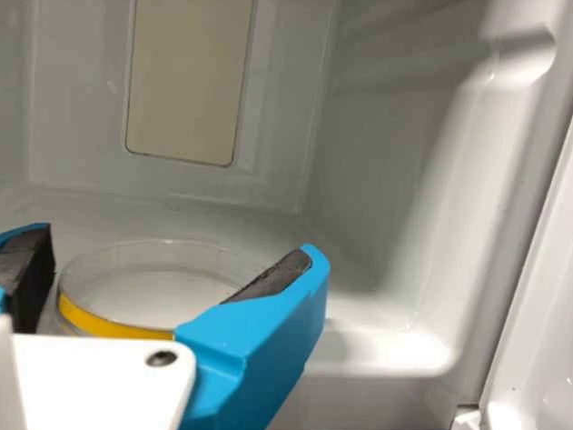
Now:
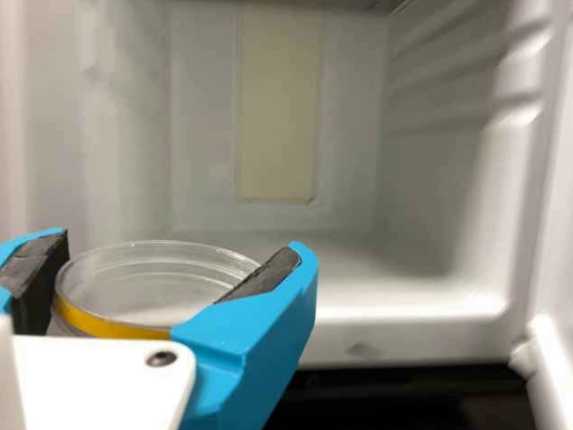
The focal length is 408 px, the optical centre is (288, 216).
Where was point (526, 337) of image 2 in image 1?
[477, 406]
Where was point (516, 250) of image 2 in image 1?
[482, 279]
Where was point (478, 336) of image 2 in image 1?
[408, 401]
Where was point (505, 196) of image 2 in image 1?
[478, 194]
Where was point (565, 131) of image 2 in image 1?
out of view
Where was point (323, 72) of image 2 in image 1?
out of view
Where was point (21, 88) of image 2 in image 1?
out of view
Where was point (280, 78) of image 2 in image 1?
out of view
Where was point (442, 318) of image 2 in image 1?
[360, 372]
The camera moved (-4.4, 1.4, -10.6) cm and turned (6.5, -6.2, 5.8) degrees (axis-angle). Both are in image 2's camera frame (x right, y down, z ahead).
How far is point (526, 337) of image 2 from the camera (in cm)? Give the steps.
Same point in image 1: (477, 406)
Lens distortion: small
Without the rotation = (477, 406) rotated by (-6.5, 6.2, -5.8) degrees = (572, 455)
Shift in y = 455 - 337 = 118 px
Pixels from centre = 455 - 216 = 239 px
Depth = (focal length * move down - pixels from centre * move ahead) / shift = (408 * 1.4 - 239 * (-10.6)) / 118 = (571.2 - (-2533.4)) / 118 = 3104.6 / 118 = 26.3 cm
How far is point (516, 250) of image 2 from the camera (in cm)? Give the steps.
Same point in image 1: (482, 279)
Lens distortion: small
Without the rotation = (482, 279) rotated by (-6.5, 6.2, -5.8) degrees = (553, 309)
Shift in y = 309 - 250 = 59 px
Pixels from centre = 309 - 216 = 93 px
Depth = (focal length * move down - pixels from centre * move ahead) / shift = (408 * 1.4 - 93 * (-10.6)) / 59 = (571.2 - (-985.8)) / 59 = 1557 / 59 = 26.4 cm
